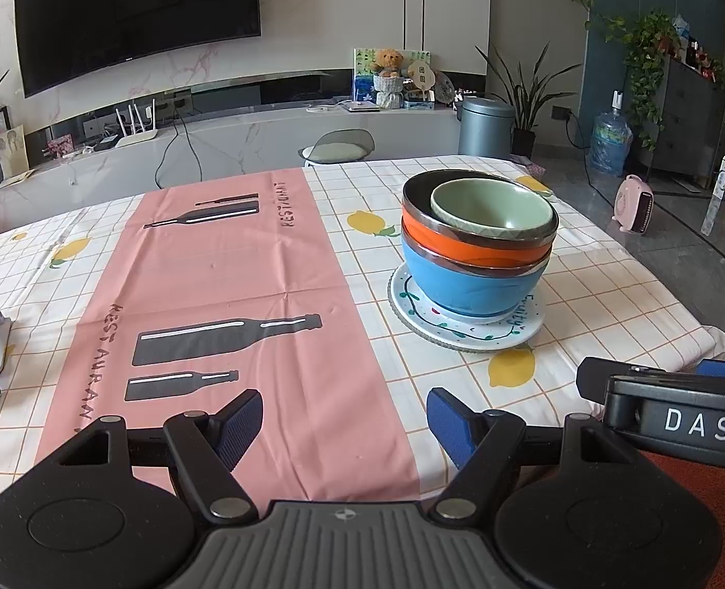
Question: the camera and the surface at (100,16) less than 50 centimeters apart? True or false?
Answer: False.

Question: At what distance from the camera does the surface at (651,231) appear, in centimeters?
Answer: It's roughly 140 centimeters from the lens.

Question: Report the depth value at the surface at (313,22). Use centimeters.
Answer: Depth: 140 centimeters.

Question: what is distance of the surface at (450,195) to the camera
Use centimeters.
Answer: It's about 30 centimeters away.

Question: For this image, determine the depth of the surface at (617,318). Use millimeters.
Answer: That's 338 millimeters.

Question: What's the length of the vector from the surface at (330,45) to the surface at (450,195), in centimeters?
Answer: The distance is about 160 centimeters.

